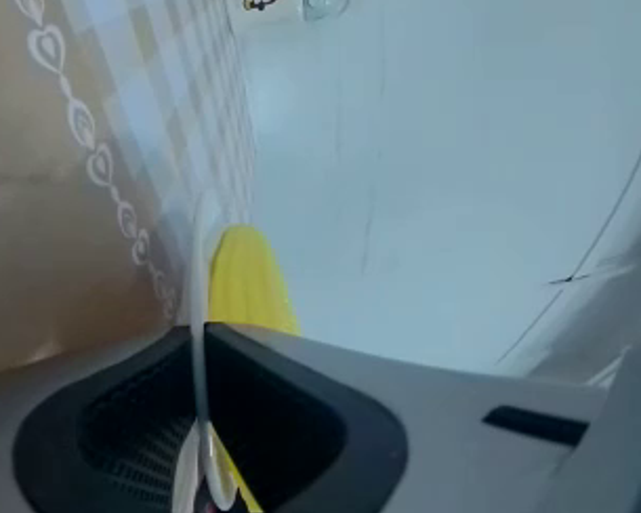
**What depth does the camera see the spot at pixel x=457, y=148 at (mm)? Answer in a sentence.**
The spot at pixel x=457, y=148 lies at roughly 860 millimeters from the camera.

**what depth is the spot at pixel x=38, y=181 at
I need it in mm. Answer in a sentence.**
From the look of it, the spot at pixel x=38, y=181 is 59 millimeters from the camera.

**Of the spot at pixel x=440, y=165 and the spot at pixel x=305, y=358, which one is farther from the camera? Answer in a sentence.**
Between the spot at pixel x=440, y=165 and the spot at pixel x=305, y=358, the one that lies farther from the camera is the spot at pixel x=440, y=165.

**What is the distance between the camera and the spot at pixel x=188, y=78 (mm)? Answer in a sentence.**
The spot at pixel x=188, y=78 has a depth from the camera of 195 millimeters.

